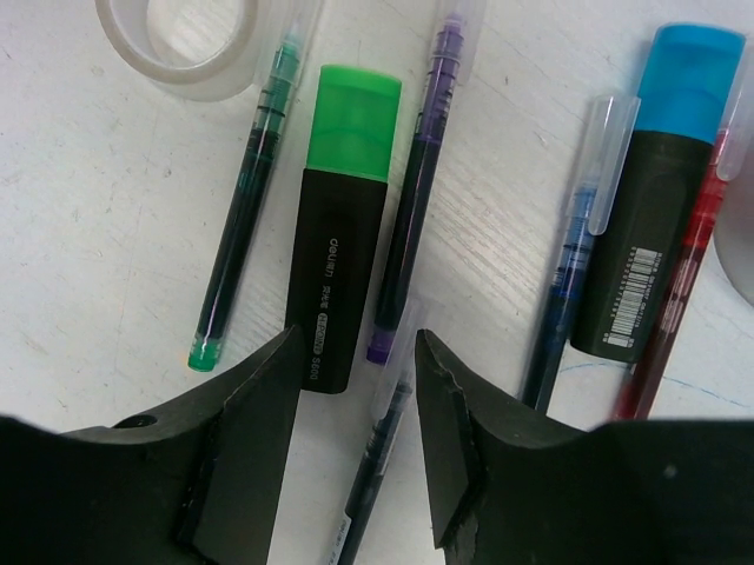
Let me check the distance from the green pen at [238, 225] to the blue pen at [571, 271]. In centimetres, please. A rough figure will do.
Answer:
Measured in 3D, the distance from the green pen at [238, 225] to the blue pen at [571, 271] is 11 centimetres.
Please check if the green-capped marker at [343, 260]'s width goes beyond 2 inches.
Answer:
nope
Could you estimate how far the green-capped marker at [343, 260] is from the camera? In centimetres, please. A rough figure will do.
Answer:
In camera coordinates, the green-capped marker at [343, 260] has a depth of 15 centimetres.
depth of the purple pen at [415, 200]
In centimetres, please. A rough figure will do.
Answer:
Along the camera's viewing axis, the purple pen at [415, 200] is 15 centimetres out.
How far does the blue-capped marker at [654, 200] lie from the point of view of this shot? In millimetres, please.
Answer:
Looking through the camera, the blue-capped marker at [654, 200] is about 142 millimetres away.
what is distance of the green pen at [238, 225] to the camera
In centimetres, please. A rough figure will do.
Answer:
The green pen at [238, 225] appears at a camera distance of 16 centimetres.
